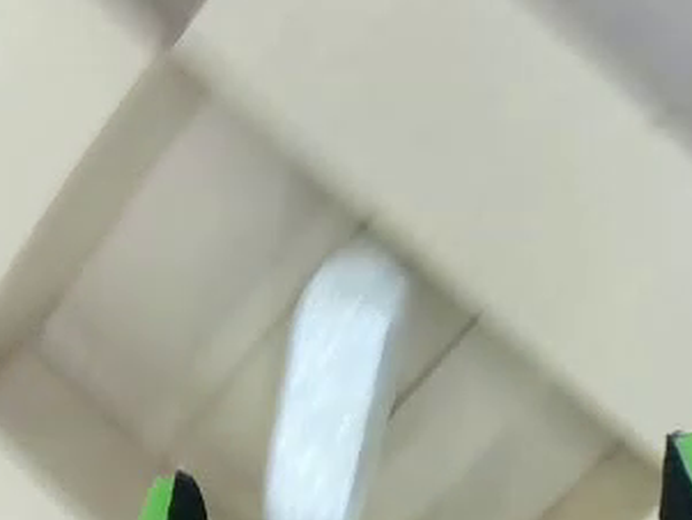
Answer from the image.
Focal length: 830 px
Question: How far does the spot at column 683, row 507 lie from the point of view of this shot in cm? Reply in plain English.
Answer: Roughly 12.2 cm.

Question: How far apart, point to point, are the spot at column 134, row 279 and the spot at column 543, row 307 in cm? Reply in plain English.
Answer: Roughly 27.9 cm.

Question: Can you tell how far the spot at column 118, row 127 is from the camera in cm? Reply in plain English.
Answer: 42.6 cm.

